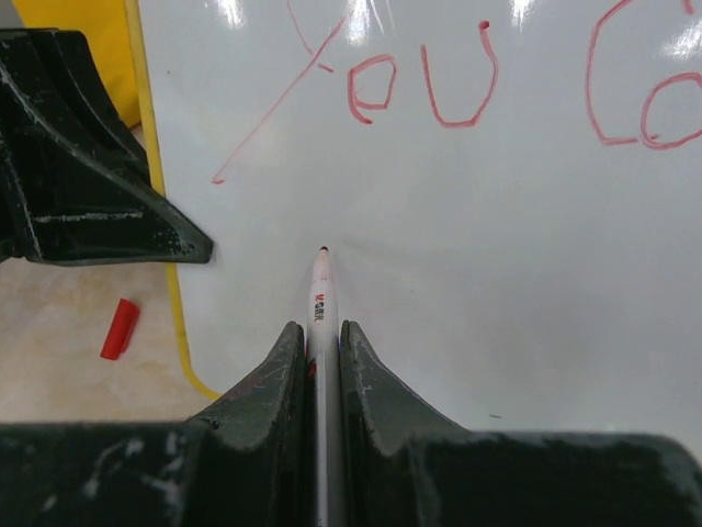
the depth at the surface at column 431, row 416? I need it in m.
About 0.081 m.
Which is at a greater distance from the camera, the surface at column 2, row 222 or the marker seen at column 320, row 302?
I think the surface at column 2, row 222.
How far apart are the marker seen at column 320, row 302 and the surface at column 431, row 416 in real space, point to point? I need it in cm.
approx 8.3 cm
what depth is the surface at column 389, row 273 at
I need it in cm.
Approximately 22.0 cm.
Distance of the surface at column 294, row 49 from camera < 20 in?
yes
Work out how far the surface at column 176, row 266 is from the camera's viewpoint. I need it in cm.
It's roughly 24.5 cm from the lens.
